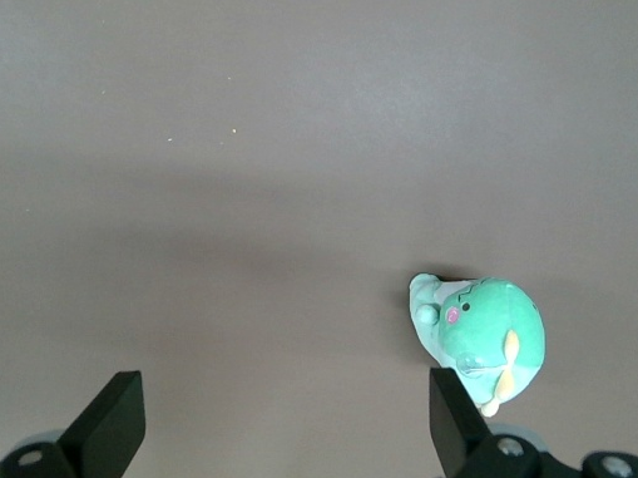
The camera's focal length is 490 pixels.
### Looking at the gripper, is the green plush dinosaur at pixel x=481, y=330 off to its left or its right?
right

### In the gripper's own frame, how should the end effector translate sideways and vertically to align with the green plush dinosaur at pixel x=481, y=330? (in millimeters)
167 right, 95 down

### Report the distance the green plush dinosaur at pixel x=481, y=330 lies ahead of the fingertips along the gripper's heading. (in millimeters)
281

